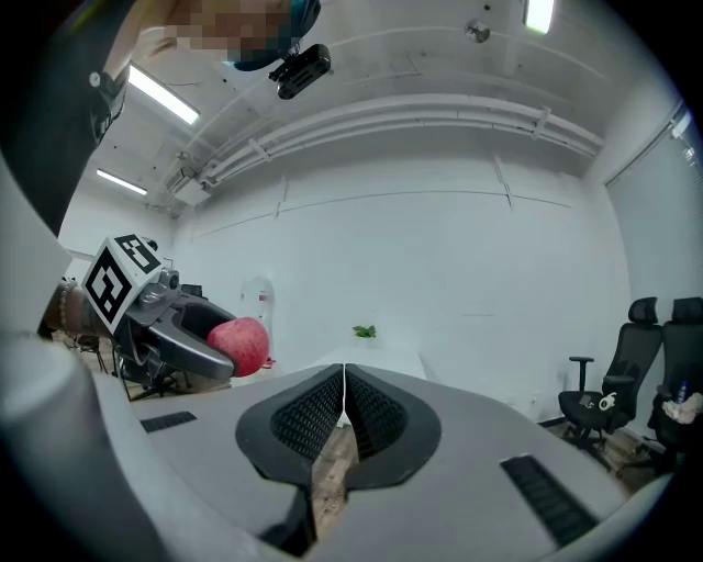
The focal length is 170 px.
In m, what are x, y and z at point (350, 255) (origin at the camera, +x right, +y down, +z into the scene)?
(-0.005, -0.228, 1.421)

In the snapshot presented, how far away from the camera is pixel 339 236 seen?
1.477m

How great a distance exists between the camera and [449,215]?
1207mm

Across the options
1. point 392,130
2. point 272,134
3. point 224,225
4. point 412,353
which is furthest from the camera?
point 224,225

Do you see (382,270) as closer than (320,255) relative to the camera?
Yes

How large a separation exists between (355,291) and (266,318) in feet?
3.340

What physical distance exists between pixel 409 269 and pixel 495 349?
0.927m

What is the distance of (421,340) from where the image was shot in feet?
3.836

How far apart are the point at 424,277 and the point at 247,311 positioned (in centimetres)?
162.6

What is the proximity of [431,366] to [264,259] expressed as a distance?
1.923 m

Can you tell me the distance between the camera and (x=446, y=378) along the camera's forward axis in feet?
3.488

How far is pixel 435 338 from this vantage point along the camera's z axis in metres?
1.138

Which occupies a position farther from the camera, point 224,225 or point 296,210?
point 224,225

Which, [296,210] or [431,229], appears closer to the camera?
[431,229]

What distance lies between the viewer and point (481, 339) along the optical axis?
1.017m

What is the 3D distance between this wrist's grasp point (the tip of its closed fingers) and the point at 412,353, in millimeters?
1206

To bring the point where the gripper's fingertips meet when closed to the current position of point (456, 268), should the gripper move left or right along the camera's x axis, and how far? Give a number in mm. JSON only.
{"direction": "right", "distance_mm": 811}

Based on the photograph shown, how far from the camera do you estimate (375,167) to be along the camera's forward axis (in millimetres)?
1470

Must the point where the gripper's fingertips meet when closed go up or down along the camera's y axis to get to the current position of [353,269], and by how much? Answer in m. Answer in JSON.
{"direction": "up", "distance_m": 0.155}

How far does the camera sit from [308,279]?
60.01 inches

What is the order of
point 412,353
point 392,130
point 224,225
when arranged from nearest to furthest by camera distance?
point 412,353
point 392,130
point 224,225

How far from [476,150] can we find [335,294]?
201.4 centimetres

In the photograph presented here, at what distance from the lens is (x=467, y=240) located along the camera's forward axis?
1.143 meters

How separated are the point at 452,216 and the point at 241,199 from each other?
2.710 m

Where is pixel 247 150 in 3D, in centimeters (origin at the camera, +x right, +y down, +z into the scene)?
(-114.0, -143.8, 136.8)

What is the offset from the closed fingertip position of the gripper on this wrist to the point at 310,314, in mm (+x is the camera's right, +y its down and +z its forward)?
(-369, 248, 1368)

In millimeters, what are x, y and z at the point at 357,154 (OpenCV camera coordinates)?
(66, -1394, 1556)
